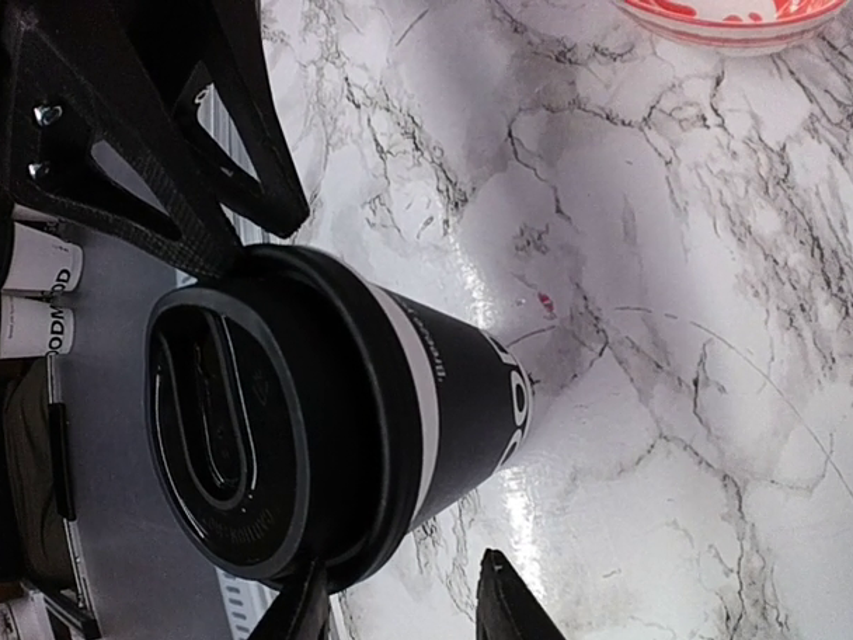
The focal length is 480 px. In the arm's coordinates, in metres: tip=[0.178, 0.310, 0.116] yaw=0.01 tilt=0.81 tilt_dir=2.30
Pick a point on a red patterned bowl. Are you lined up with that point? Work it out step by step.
Red patterned bowl: at (734, 27)
Spot straight below the gripper: (550, 487)
Gap right in the image ≈ 0.099 m
Gap up in the image ≈ 0.170 m
Image right, in the arm's axes = (cos(yaw), sin(yaw)) = (cos(0.01), sin(0.01)) = (1.000, 0.010)
Image up, in the arm's axes = (-sin(yaw), cos(yaw)) = (-0.010, 1.000)
Move = gap right × image right + gap up × image up = 0.099 × (1.000, 0.010) + 0.170 × (-0.010, 1.000) = (0.097, 0.171) m
Goal = tip + move = (0.178, 0.310) + (0.097, 0.171) = (0.275, 0.481) m
Distance to move = √(0.097² + 0.171²) = 0.197 m
Lined up (within 0.02 m)? 0.197 ≥ 0.02, so no
